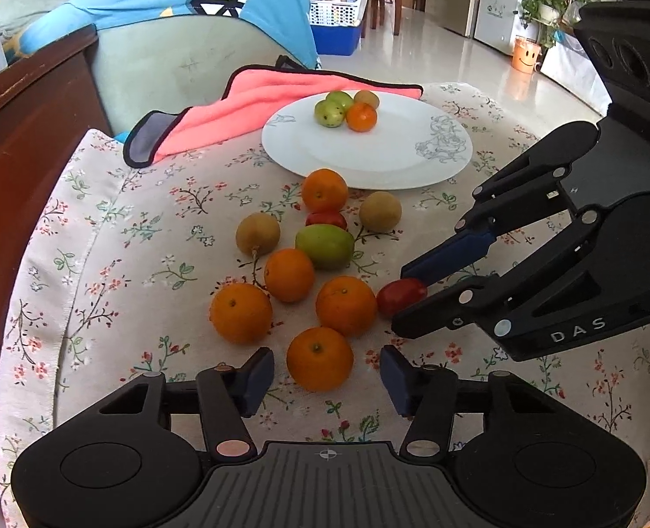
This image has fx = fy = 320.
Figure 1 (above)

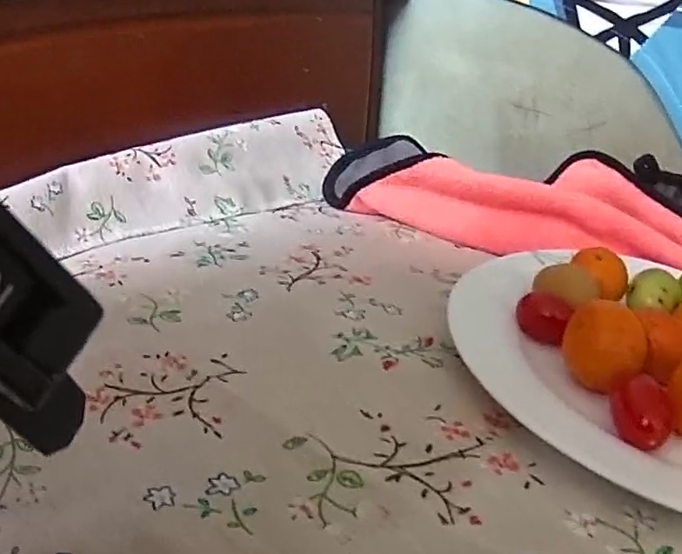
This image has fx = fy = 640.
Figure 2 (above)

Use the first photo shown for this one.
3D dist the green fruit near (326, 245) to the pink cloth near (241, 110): 226 mm
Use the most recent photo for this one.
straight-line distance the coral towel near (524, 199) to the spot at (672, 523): 223 mm
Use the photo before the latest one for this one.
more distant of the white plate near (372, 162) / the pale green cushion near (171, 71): the pale green cushion
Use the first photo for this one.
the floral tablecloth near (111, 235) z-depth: 235 mm
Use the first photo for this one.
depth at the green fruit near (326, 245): 189 mm
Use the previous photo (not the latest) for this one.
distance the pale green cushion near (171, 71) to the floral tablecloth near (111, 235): 268 mm
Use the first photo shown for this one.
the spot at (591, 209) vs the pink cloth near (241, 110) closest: the spot at (591, 209)
